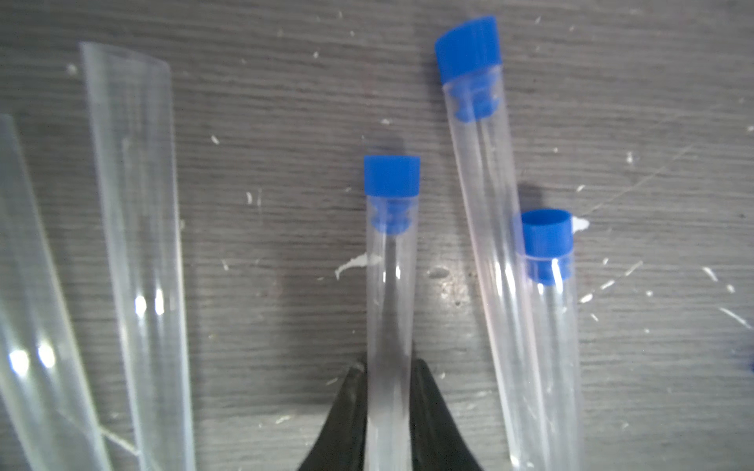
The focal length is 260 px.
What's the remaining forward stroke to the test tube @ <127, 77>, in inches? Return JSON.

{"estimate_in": 0.5}

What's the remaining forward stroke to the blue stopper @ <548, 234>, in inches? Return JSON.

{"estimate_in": 0.3}

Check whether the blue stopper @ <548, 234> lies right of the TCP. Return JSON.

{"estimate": true}

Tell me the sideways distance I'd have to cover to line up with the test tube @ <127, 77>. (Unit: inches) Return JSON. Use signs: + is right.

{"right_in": -2.5}

